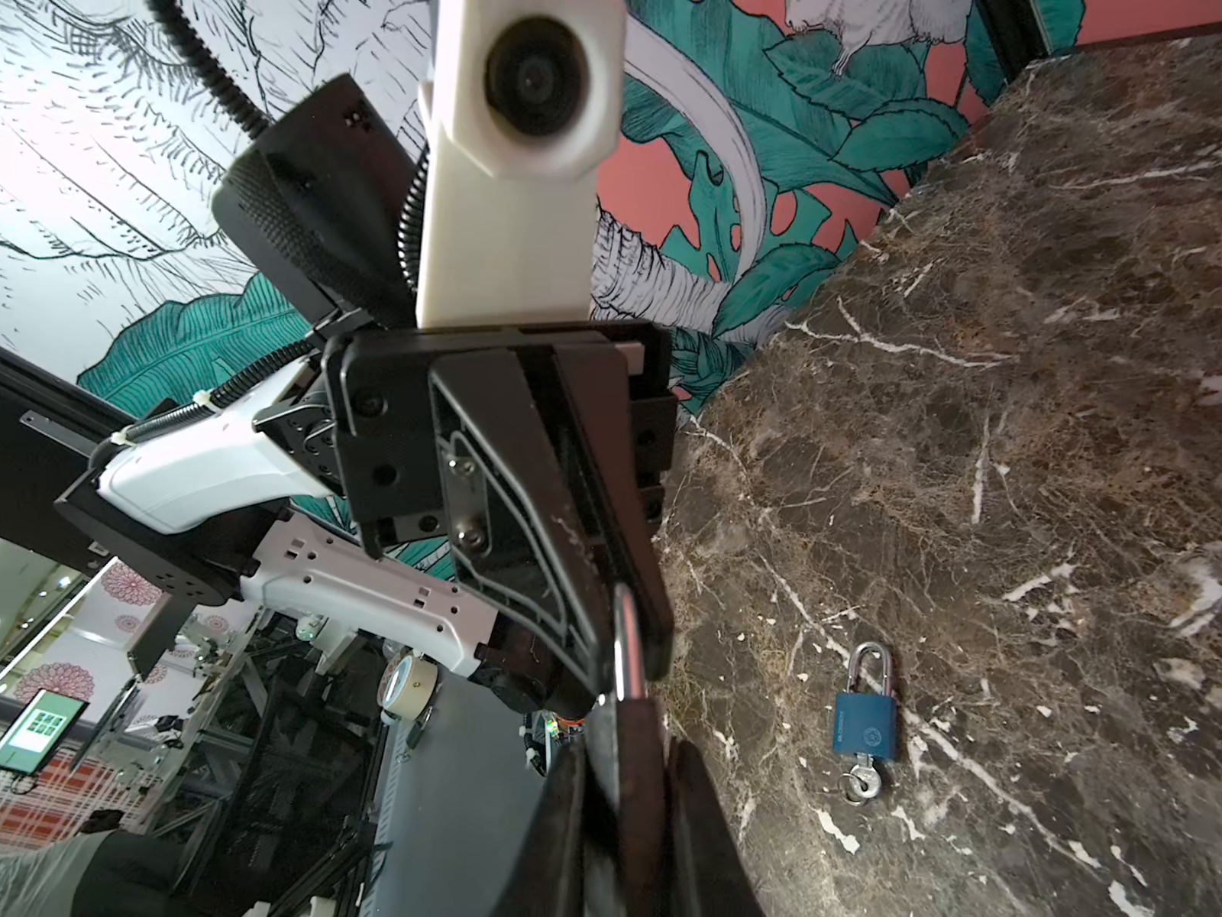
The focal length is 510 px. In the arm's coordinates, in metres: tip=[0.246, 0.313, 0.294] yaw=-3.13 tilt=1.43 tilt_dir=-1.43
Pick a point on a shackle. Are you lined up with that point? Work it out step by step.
Shackle: pixel (627, 650)
Where the gripper would land if lowered vertically: (613, 769)
Offset right in the picture ≈ 0.016 m
Offset up in the picture ≈ 0.009 m
Picture right, in the arm's axes = (cos(yaw), sin(yaw)) = (cos(-3.13), sin(-3.13)) = (-1.000, -0.012)
Picture up, in the arm's axes = (-sin(yaw), cos(yaw)) = (0.012, -1.000)
Move = offset right × picture right + offset up × picture up = 0.016 × (-1.000, -0.012) + 0.009 × (0.012, -1.000) = (-0.016, -0.009) m
Goal = tip + move = (0.246, 0.313) + (-0.016, -0.009) = (0.230, 0.304) m
Distance to move = √((-0.016)² + (-0.009)²) = 0.018 m
Lined up (within 0.02 m)? 0.018 < 0.02, so yes
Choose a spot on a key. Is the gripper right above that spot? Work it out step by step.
Key: pixel (861, 782)
Where the gripper would land if lowered vertically: (613, 769)
Offset right in the picture ≈ -0.047 m (as if seen from straight overhead; perspective puts the point's pixel right of the landing spot)
Offset up in the picture ≈ 0.096 m (as if seen from straight overhead; perspective puts the point's pixel below the landing spot)
Picture right, in the arm's axes = (cos(yaw), sin(yaw)) = (cos(-3.13), sin(-3.13)) = (-1.000, -0.012)
Picture up, in the arm's axes = (-sin(yaw), cos(yaw)) = (0.012, -1.000)
Move = offset right × picture right + offset up × picture up = -0.047 × (-1.000, -0.012) + 0.096 × (0.012, -1.000) = (0.048, -0.095) m
Goal = tip + move = (0.246, 0.313) + (0.048, -0.095) = (0.294, 0.218) m
Distance to move = √(0.048² + (-0.095)²) = 0.106 m
Lined up (within 0.02 m)? 0.106 ≥ 0.02, so no
